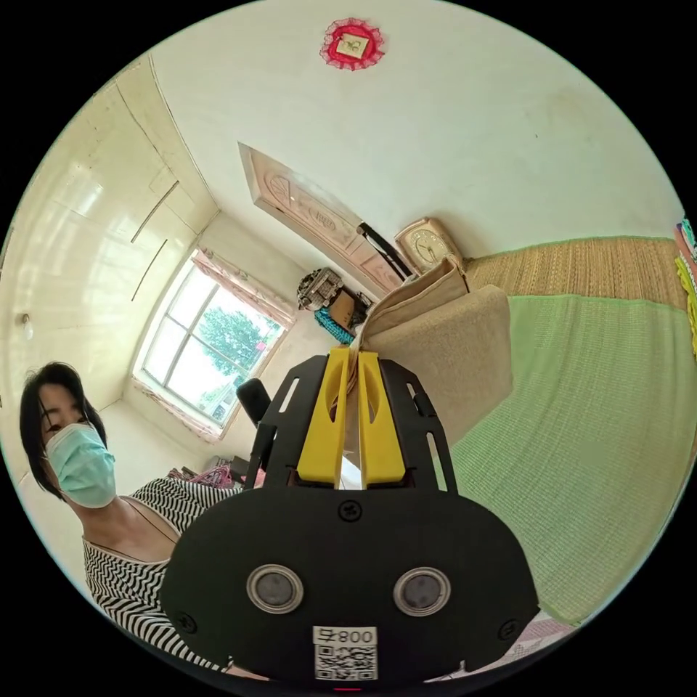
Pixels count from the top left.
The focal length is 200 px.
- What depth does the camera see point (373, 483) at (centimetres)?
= 5.9
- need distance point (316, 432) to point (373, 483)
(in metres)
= 0.027
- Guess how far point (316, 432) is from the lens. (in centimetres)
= 7.1
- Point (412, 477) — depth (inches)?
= 2.3
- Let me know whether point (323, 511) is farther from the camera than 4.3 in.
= no
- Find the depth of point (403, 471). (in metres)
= 0.060
